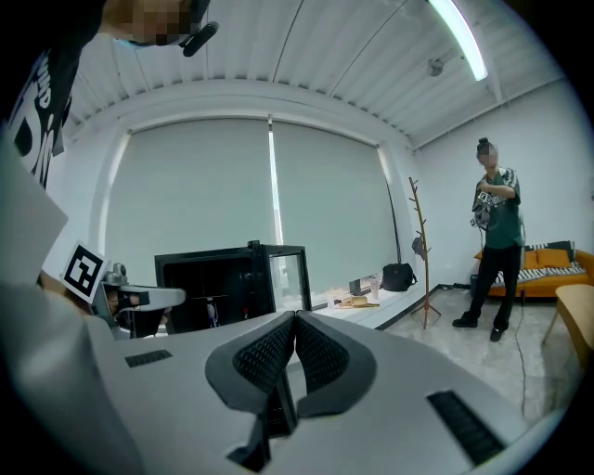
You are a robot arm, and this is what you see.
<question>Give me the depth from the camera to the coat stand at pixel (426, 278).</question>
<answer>Maybe 4.1 ft.</answer>
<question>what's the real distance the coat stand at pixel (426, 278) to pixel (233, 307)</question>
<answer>Around 6.3 ft.</answer>
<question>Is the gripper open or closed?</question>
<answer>Closed, fingertips together</answer>
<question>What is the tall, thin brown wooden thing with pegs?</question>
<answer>A coat stand</answer>
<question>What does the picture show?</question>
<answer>A fisheye view past a gripper's black fingers shows a room with covered windows, an open black box-like cabinet, a person leaning in at the upper left and another standing near an orange sofa on the right.</answer>
